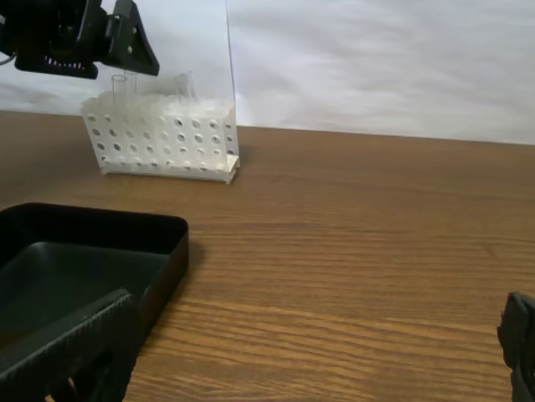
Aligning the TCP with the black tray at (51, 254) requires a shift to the left.
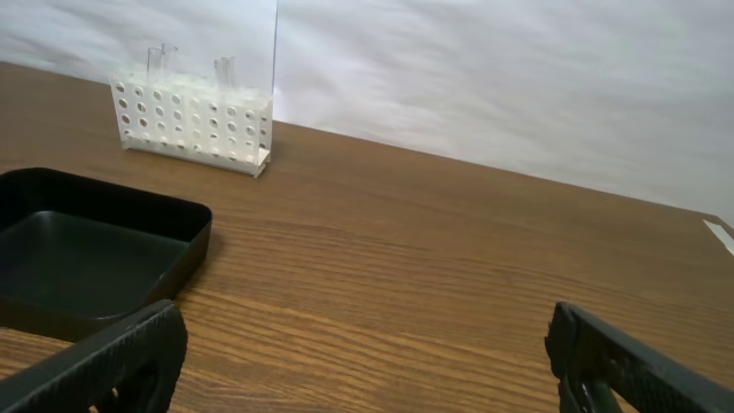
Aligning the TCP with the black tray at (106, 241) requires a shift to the left.
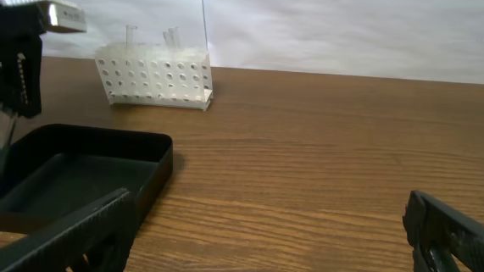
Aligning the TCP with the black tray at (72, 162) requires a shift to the left.
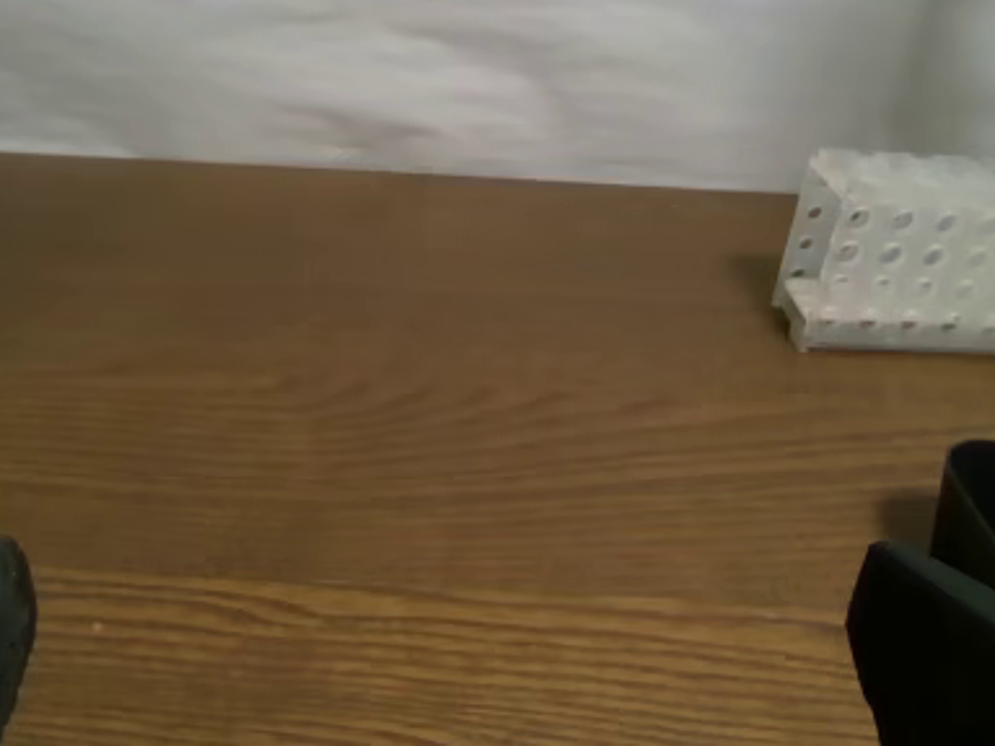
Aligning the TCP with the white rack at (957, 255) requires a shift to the right.
